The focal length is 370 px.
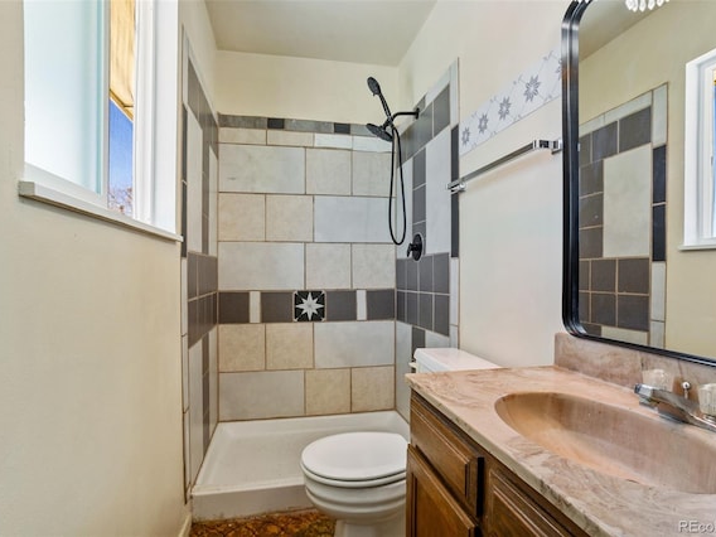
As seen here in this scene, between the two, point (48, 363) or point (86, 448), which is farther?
point (86, 448)

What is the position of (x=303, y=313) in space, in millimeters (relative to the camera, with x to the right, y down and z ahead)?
(-363, 296, 2475)

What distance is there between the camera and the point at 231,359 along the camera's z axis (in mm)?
2384

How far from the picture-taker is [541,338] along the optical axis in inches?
46.0

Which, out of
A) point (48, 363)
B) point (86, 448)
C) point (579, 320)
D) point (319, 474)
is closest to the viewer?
point (48, 363)

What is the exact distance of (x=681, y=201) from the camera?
76cm

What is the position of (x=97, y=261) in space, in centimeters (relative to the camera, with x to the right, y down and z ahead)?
(-58, -2, 83)

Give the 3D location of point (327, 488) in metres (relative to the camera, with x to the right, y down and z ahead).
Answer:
(-0.11, 0.79, 1.35)

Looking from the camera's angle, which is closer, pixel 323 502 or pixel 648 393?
pixel 648 393

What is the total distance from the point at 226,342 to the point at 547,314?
191cm

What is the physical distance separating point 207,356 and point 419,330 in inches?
46.9

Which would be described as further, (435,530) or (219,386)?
(219,386)

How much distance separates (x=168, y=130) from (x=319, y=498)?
1491 millimetres

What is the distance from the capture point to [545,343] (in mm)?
1153

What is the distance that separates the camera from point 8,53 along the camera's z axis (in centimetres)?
57

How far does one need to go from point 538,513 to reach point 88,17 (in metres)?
1.44

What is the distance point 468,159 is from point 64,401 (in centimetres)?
157

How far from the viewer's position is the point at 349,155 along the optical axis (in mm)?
2531

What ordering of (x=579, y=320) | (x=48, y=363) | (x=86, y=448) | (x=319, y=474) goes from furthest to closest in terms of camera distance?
(x=319, y=474), (x=579, y=320), (x=86, y=448), (x=48, y=363)

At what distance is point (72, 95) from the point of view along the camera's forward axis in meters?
0.89

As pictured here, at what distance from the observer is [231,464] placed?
78.6 inches

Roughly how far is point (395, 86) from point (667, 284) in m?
2.30

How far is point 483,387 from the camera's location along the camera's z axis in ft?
2.93
